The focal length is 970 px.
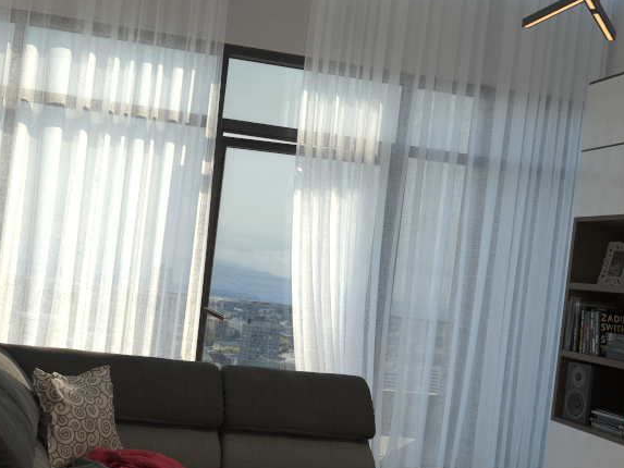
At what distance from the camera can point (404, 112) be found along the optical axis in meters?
5.78

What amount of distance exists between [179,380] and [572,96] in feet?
11.5

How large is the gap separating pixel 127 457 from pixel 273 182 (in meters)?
2.95

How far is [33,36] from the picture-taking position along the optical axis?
213 inches

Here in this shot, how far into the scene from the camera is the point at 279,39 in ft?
19.0

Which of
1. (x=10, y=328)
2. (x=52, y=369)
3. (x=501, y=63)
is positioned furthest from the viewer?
(x=501, y=63)

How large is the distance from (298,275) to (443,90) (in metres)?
1.42

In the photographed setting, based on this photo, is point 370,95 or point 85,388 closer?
point 85,388

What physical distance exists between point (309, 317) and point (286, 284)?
0.60 m

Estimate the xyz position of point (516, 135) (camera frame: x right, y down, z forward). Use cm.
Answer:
(124, -60, 597)

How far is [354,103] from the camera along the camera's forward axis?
571cm

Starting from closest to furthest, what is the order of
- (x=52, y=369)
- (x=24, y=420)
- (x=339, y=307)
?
1. (x=24, y=420)
2. (x=52, y=369)
3. (x=339, y=307)

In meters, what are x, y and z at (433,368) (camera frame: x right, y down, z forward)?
(0.74, 0.82, 5.90)

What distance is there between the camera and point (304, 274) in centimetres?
554

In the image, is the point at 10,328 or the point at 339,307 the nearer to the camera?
the point at 10,328

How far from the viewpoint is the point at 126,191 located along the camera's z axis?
18.0 ft

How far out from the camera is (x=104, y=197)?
5.38m

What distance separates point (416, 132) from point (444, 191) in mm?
393

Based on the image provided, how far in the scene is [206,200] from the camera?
5.50 meters

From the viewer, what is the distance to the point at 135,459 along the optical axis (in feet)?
11.0

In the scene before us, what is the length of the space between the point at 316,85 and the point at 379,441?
6.98ft

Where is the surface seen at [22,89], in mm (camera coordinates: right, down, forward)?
(-1623, -808, 5383)

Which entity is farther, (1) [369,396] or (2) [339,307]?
(2) [339,307]
